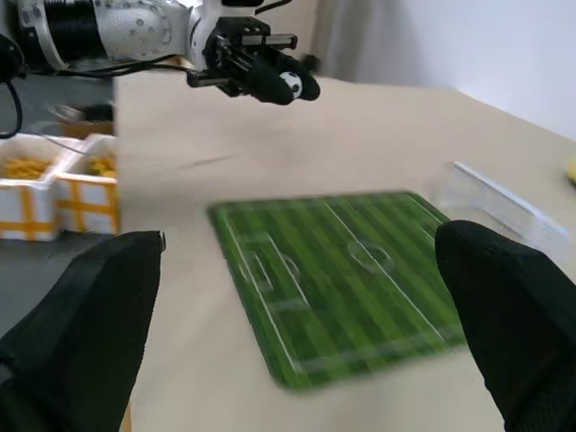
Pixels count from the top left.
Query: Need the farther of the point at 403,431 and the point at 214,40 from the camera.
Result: the point at 214,40
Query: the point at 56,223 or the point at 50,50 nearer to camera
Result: the point at 50,50
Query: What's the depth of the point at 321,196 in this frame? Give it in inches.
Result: 16.4 inches
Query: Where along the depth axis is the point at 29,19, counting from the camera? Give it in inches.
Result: 13.3 inches
